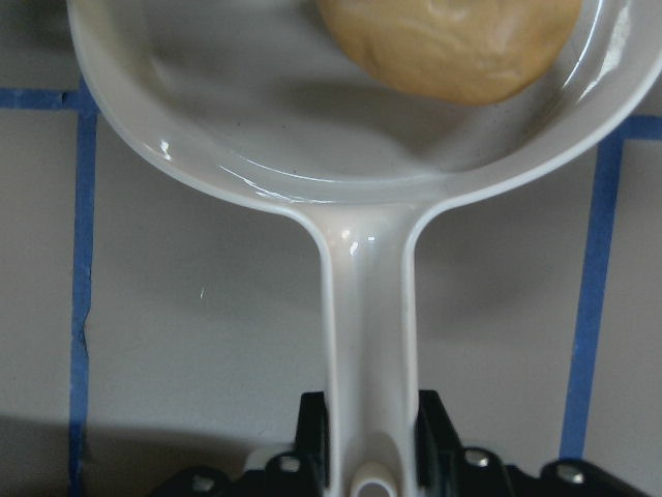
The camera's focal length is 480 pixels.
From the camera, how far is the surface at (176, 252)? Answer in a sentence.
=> From where the picture was taken, the surface at (176, 252) is about 23.3cm away.
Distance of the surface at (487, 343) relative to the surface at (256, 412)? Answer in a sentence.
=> The distance separating the surface at (256, 412) and the surface at (487, 343) is roughly 11.4cm.
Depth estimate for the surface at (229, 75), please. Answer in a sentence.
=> The surface at (229, 75) sits 20.9cm from the camera.
